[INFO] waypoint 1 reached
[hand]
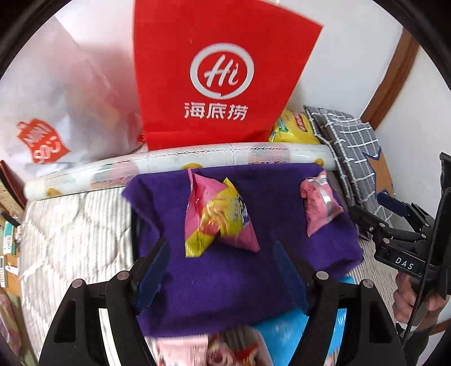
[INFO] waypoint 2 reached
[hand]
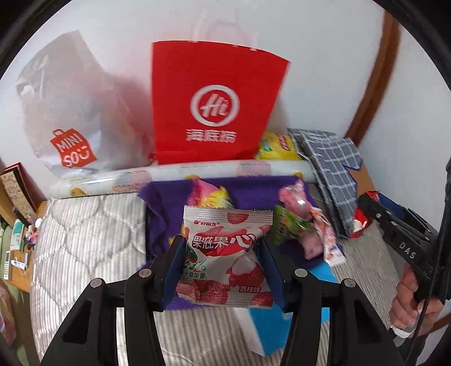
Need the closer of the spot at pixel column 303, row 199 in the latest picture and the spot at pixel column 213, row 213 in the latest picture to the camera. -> the spot at pixel column 213, row 213 in the latest picture
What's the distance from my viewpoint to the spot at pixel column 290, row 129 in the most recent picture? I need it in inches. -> 18 in
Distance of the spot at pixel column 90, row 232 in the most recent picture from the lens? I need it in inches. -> 10 in
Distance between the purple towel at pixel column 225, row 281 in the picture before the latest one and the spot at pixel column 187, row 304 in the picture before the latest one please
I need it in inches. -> 2 in
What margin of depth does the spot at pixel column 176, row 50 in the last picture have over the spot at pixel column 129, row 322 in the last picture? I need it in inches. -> 6 in
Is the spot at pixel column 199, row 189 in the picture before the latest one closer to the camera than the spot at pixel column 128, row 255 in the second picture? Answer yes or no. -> yes
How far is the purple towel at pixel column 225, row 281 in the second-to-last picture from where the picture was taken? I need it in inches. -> 8 in
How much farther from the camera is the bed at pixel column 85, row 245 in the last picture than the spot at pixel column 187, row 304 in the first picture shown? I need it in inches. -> 2 in
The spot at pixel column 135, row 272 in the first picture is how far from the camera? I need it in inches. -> 3 in
